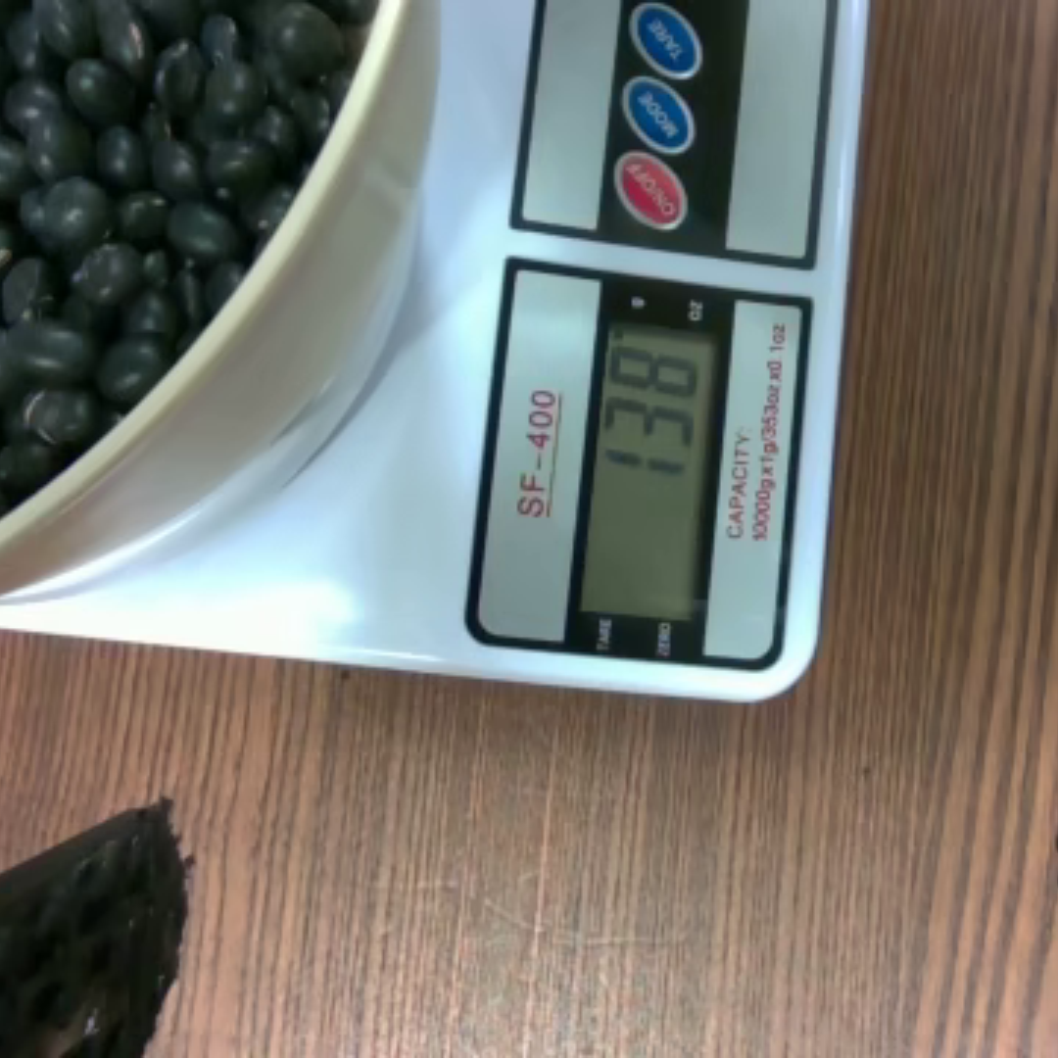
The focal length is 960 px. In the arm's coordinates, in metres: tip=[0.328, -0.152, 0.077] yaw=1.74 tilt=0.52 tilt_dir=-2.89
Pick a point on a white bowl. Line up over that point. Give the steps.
White bowl: pixel (289, 342)
Where the gripper would land: (665, 738)
Gap right in the image ≈ -0.037 m
Gap up in the image ≈ 0.054 m
Image right, in the arm's axes = (cos(yaw), sin(yaw)) = (cos(1.74), sin(1.74)) = (-0.168, 0.986)
Image up, in the arm's axes = (-sin(yaw), cos(yaw)) = (-0.986, -0.168)
Move = gap right × image right + gap up × image up = -0.037 × (-0.168, 0.986) + 0.054 × (-0.986, -0.168) = (-0.047, -0.046) m
Target = tip + move = (0.328, -0.152) + (-0.047, -0.046) = (0.281, -0.198) m
Length of the move = √((-0.047)² + (-0.046)²) = 0.066 m
Lined up before the move (within 0.02 m)? 0.066 ≥ 0.02, so no
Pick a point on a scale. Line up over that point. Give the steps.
Scale: pixel (551, 515)
Where the gripper would land: (665, 738)
Gap right in the image ≈ -0.020 m
Gap up in the image ≈ 0.041 m
Image right, in the arm's axes = (cos(yaw), sin(yaw)) = (cos(1.74), sin(1.74)) = (-0.168, 0.986)
Image up, in the arm's axes = (-sin(yaw), cos(yaw)) = (-0.986, -0.168)
Move = gap right × image right + gap up × image up = -0.020 × (-0.168, 0.986) + 0.041 × (-0.986, -0.168) = (-0.037, -0.027) m
Target = tip + move = (0.328, -0.152) + (-0.037, -0.027) = (0.291, -0.179) m
Length of the move = √((-0.037)² + (-0.027)²) = 0.046 m
Lined up before the move (within 0.02 m)? 0.046 ≥ 0.02, so no
